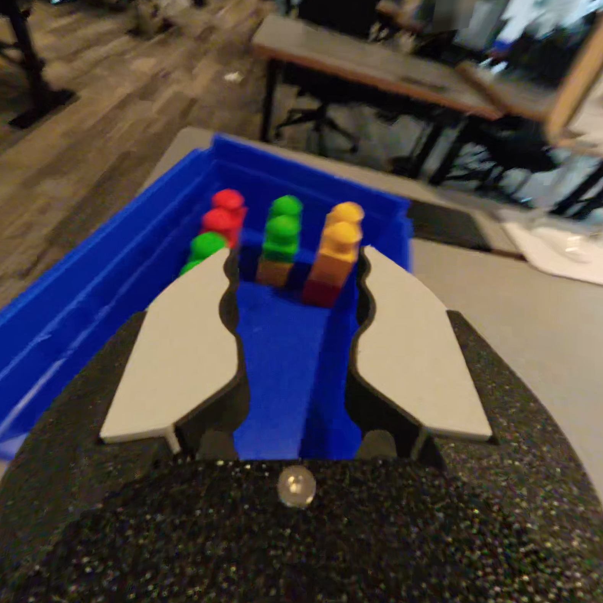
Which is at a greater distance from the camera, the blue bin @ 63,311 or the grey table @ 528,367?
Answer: The grey table
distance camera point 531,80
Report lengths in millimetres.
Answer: 1931 millimetres
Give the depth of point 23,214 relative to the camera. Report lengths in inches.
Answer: 50.3 inches
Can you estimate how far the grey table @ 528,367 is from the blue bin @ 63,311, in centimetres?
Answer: 43.5 centimetres
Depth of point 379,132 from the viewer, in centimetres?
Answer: 279.8 centimetres
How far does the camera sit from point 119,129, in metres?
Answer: 1.827 metres
